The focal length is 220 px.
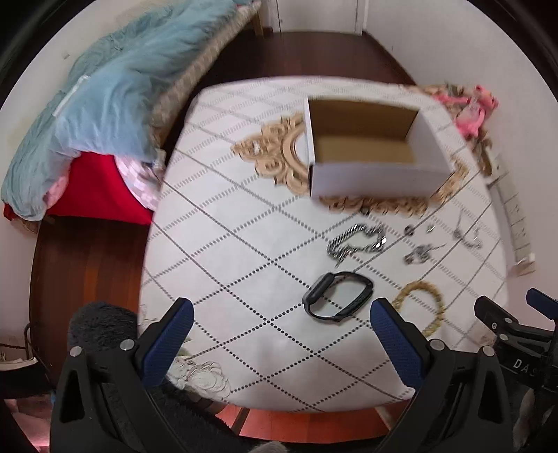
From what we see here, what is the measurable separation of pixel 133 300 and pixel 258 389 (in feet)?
2.591

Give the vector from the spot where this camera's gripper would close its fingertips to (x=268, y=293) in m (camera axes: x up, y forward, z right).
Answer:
(-0.028, 0.102, -0.014)

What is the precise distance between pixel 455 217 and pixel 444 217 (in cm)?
2.5

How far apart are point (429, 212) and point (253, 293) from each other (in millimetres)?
260

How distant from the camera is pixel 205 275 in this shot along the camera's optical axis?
0.801ft

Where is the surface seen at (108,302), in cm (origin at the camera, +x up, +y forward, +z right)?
(-30.1, 71.3, -79.6)

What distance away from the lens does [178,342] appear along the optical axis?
3.33 inches

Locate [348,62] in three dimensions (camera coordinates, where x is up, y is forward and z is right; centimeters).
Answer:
(127.9, 111.8, 49.8)

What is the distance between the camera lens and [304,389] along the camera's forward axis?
0.192 metres

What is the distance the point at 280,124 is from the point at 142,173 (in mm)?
313

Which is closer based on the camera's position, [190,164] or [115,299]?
[190,164]

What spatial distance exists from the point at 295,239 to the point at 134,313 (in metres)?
0.279

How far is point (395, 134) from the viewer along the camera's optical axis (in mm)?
280

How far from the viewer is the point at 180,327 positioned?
88 millimetres

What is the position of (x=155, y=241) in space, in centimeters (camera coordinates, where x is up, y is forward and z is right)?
(-0.6, 26.5, -17.7)

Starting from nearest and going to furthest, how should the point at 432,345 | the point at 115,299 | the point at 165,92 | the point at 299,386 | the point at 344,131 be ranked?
the point at 432,345
the point at 299,386
the point at 344,131
the point at 165,92
the point at 115,299

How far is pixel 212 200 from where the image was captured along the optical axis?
0.910 feet

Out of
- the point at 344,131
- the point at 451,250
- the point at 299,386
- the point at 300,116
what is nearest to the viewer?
the point at 299,386

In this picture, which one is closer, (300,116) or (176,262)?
(176,262)

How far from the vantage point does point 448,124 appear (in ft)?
0.992

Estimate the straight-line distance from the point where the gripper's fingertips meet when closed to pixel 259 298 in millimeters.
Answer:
109

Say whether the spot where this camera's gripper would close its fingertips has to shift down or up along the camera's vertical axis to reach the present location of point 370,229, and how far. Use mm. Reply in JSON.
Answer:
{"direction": "up", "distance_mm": 44}

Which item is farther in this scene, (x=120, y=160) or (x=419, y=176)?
(x=120, y=160)

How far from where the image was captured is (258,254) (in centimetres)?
24.8

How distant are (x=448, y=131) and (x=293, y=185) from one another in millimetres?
358

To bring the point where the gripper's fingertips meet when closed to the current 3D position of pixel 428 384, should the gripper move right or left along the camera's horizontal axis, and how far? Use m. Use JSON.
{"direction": "right", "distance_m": 0.047}

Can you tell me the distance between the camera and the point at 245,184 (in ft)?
0.924
